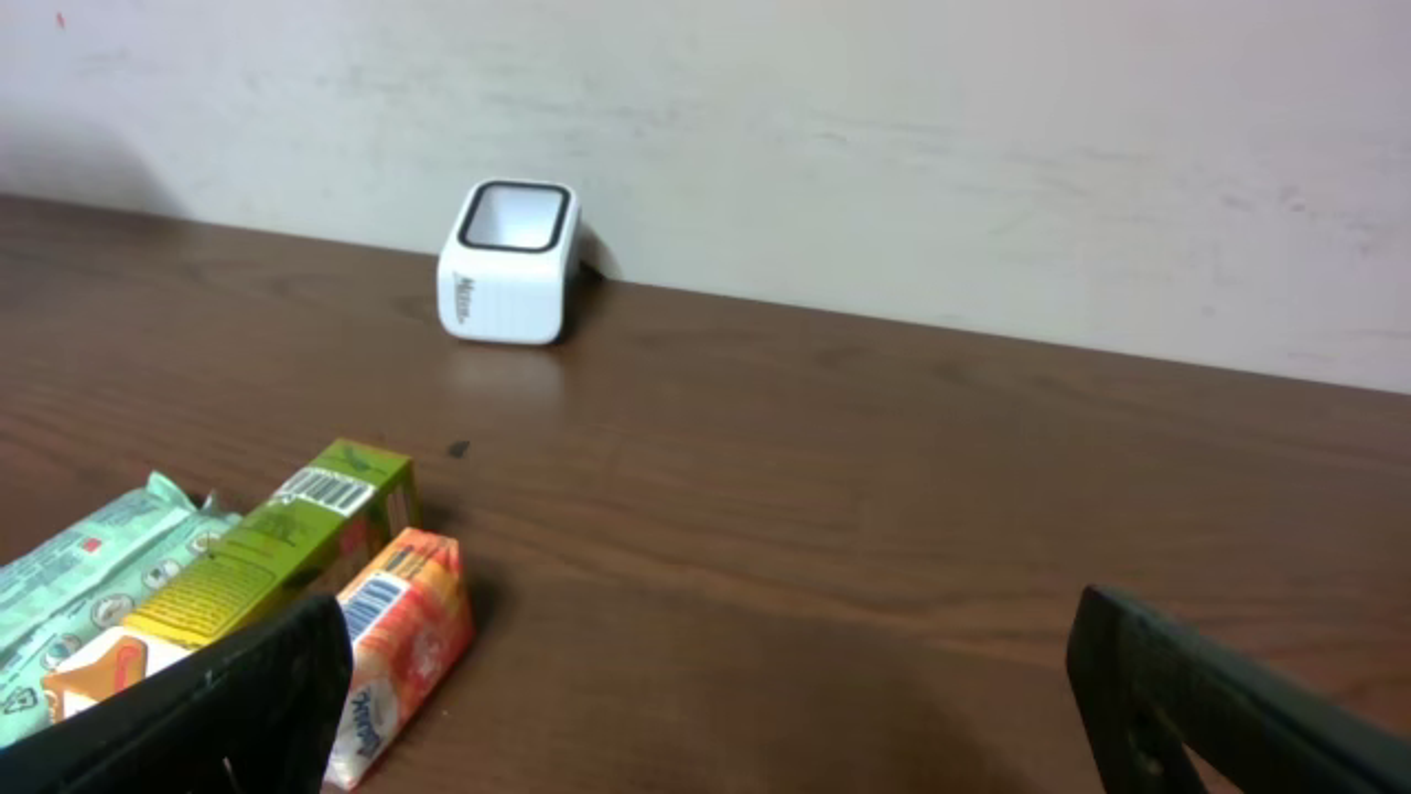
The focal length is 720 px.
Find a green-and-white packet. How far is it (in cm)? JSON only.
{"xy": [100, 565], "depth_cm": 26.5}
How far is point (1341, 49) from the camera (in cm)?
45.5
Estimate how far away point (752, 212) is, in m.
0.58
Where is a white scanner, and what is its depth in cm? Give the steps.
Location: (508, 265)
Edge pixels: (441, 255), (575, 266)
Size in pixels = sqrt((575 - 441)^2 + (266 - 255)^2) = 134 px
True size: about 9.0 cm
Distance from the camera = focal length * true size / size in pixels = 720 * 9.0 / 134 = 48.4 cm
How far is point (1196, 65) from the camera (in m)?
0.47
